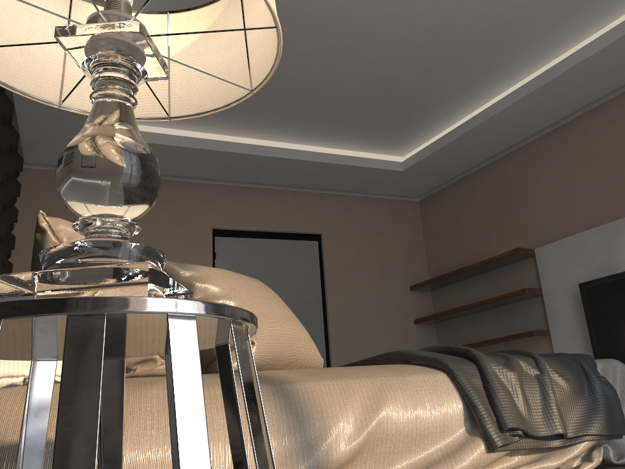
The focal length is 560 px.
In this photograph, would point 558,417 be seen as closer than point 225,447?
No

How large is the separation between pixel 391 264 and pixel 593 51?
8.78 ft

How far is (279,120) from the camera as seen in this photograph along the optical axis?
4.39m

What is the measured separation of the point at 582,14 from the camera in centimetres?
329

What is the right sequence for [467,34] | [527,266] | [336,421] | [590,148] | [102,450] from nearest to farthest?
[102,450] < [336,421] < [467,34] < [590,148] < [527,266]

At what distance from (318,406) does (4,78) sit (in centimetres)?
88

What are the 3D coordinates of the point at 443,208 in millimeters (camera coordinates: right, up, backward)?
(1287, 260, -5398)

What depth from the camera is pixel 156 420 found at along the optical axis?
3.82ft

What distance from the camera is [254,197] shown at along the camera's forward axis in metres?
5.12

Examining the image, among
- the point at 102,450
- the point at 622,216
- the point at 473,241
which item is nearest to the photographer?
the point at 102,450

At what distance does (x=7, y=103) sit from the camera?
345cm

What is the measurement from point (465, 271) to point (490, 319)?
48cm

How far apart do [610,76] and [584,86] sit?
0.18m

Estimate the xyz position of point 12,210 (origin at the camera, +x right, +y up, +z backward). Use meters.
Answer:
(-2.07, 0.17, -4.17)

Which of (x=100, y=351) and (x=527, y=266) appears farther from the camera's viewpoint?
(x=527, y=266)

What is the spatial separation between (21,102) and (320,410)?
325 centimetres

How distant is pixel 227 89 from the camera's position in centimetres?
102

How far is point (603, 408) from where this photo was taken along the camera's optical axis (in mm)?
1509

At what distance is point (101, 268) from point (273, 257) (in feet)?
14.5

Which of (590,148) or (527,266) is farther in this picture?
(527,266)

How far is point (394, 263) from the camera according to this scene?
17.7 feet

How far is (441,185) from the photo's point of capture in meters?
5.45

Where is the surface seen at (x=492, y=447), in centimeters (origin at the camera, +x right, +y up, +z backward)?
(43, -52, -132)
